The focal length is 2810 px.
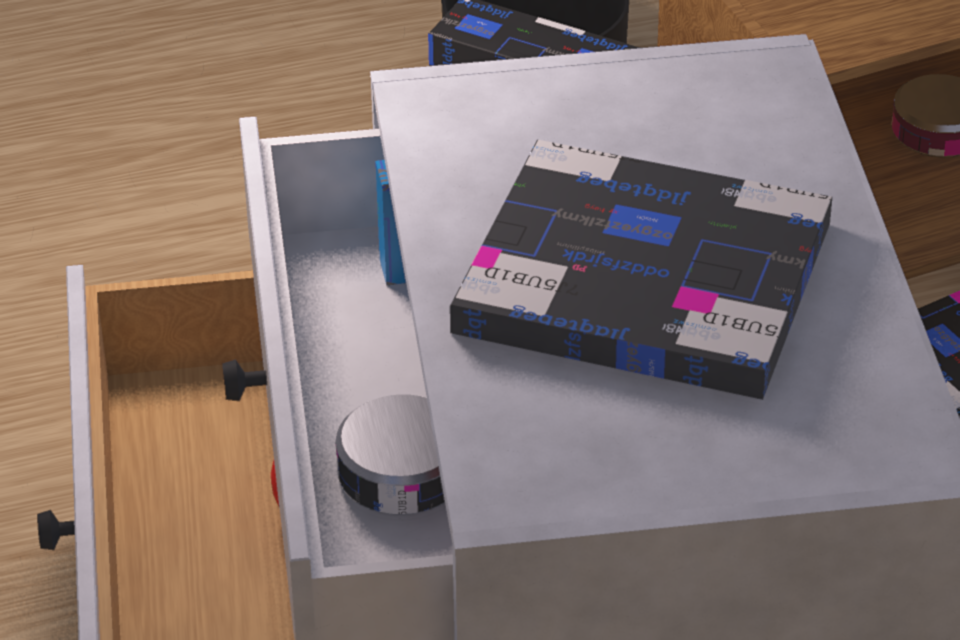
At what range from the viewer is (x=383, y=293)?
1.972m

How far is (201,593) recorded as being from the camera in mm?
1917

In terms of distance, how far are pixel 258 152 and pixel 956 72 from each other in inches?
34.77

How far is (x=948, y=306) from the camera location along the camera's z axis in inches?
90.71

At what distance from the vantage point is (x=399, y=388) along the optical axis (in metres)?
1.897

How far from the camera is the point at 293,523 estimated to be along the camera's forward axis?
5.438 feet

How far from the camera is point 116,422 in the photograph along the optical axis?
6.720ft

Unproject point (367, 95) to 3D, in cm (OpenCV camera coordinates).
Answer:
(-10.3, -20.6, 257.8)

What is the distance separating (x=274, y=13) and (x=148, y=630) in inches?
36.80

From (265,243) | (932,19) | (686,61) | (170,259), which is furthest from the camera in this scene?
(170,259)

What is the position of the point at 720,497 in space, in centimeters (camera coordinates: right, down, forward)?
(14.1, 10.4, 164.9)

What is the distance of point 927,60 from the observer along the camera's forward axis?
8.398ft

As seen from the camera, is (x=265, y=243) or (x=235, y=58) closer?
(x=265, y=243)

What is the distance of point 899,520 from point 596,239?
0.280 meters

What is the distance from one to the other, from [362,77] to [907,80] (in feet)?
1.644

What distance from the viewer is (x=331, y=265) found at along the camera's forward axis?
199.6cm

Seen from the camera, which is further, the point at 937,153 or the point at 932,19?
the point at 937,153

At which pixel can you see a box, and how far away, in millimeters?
(644, 268), 1771 millimeters
